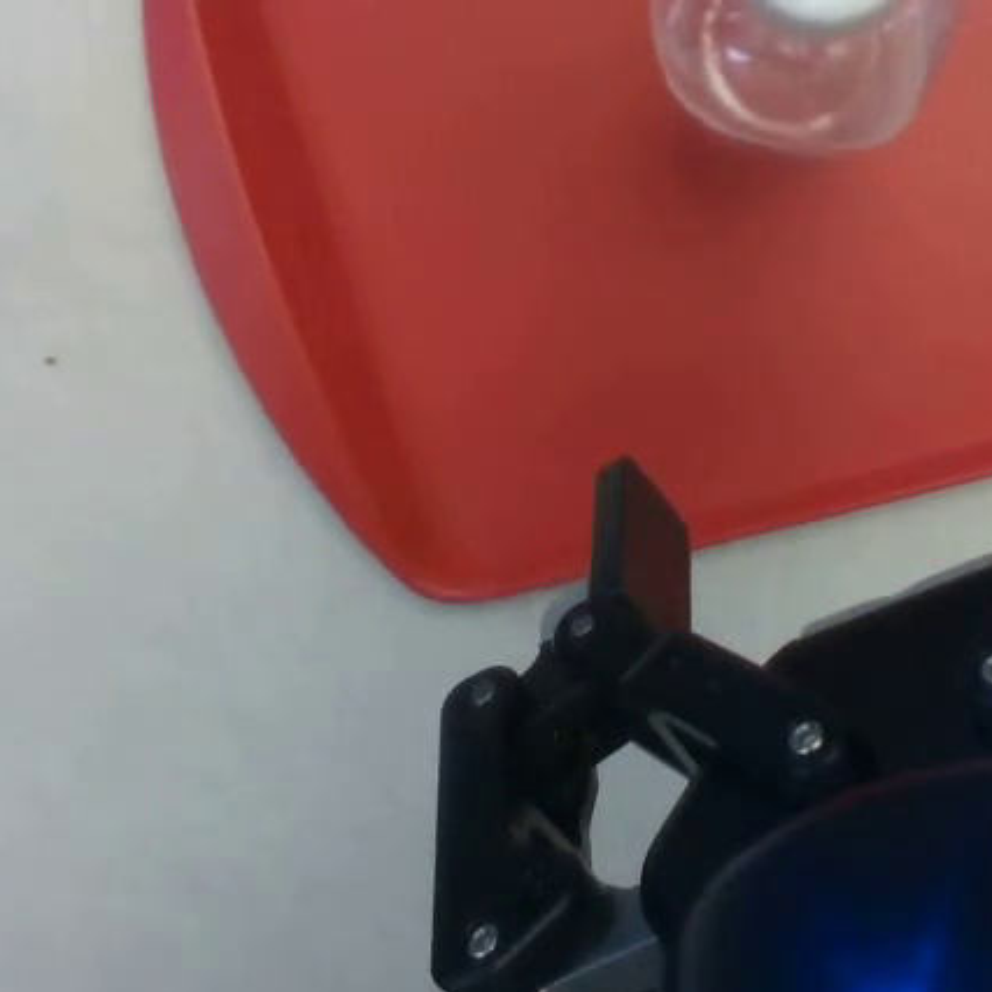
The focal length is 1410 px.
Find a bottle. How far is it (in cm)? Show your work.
Pixel: (788, 75)
Opposite edges: (667, 76), (932, 76)
Size in pixels = 932 − 667 = 265 px
Actual size ≈ 5.3 cm
Depth = focal length × actual size ÷ size in pixels = 1410 × 5.3 ÷ 265 = 28.2 cm
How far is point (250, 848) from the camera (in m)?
0.52
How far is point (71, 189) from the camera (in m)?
0.46
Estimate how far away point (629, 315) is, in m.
0.46
